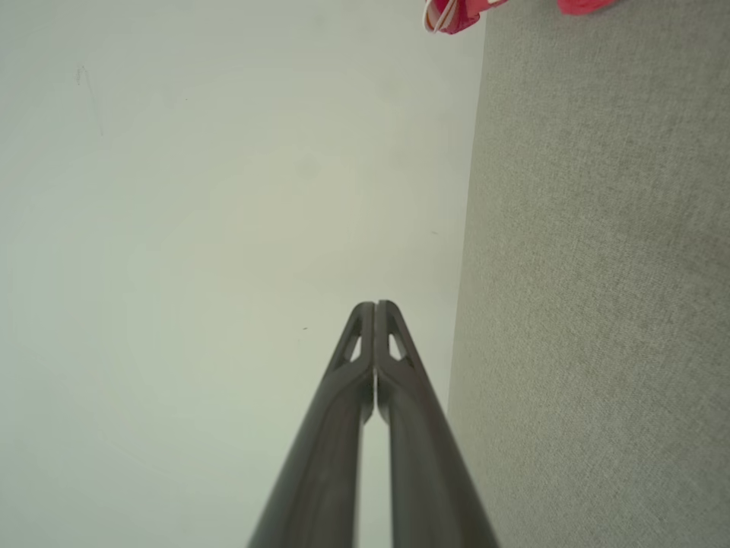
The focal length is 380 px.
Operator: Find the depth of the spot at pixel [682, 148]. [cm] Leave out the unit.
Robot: 14.8
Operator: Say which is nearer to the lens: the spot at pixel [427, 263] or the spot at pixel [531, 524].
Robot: spot at pixel [531, 524]
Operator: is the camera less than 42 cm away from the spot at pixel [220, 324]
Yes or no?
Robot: no
